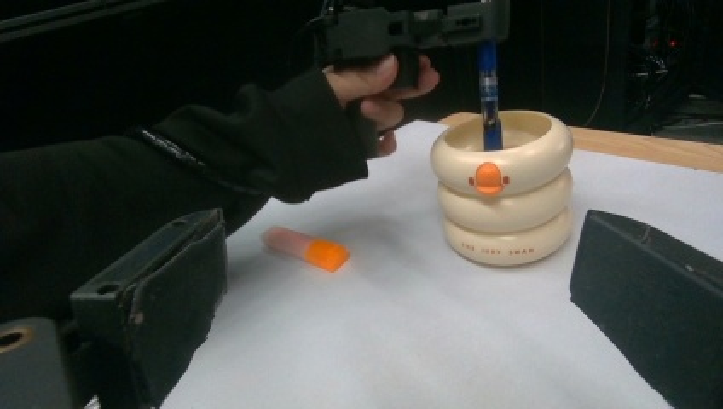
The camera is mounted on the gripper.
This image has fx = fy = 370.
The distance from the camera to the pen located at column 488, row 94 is 0.269 metres.
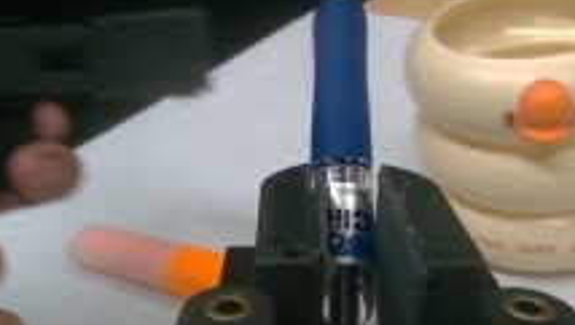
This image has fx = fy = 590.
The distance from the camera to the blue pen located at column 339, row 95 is 0.098 metres.
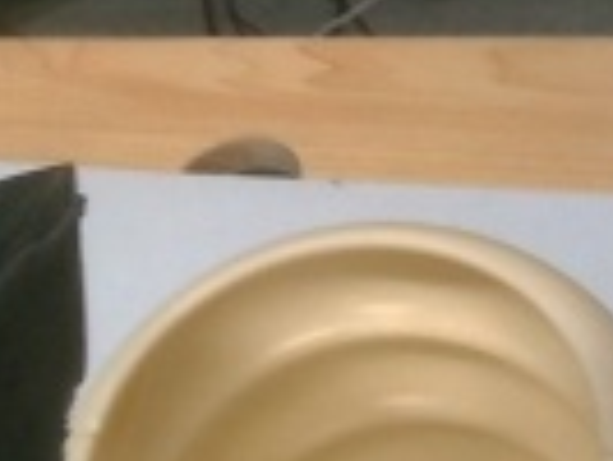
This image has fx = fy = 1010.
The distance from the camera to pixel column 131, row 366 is 0.170 metres.
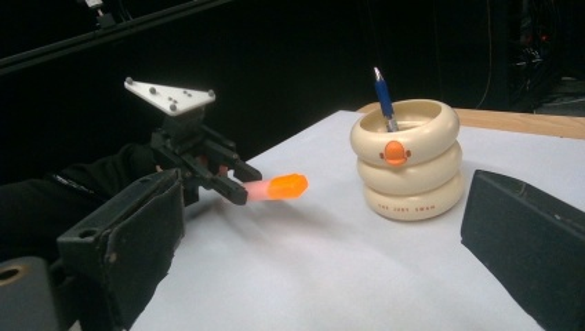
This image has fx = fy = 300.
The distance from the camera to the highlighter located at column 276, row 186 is 0.301 metres.
